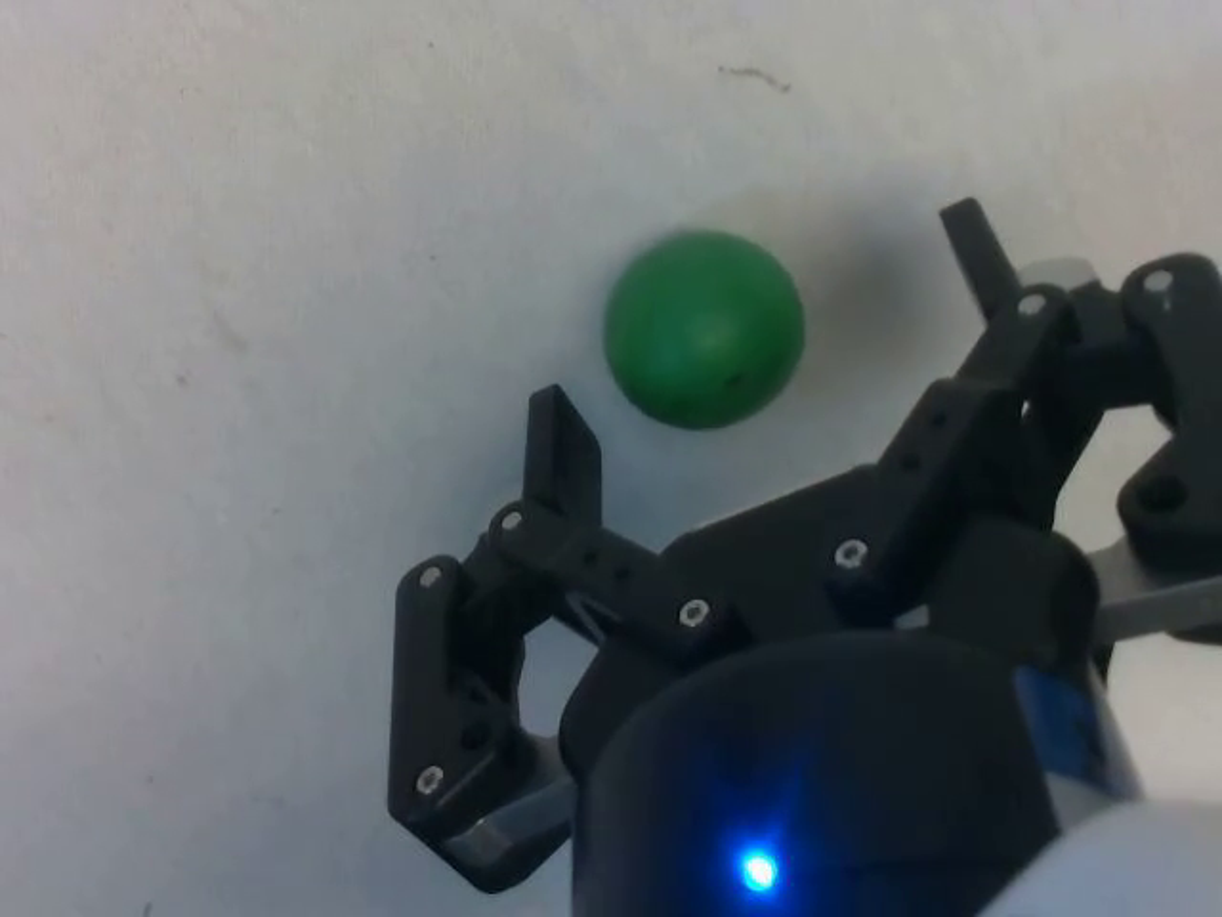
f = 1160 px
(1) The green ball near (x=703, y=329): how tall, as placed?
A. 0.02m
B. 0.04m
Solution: B
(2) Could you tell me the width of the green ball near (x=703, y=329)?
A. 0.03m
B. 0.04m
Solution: B
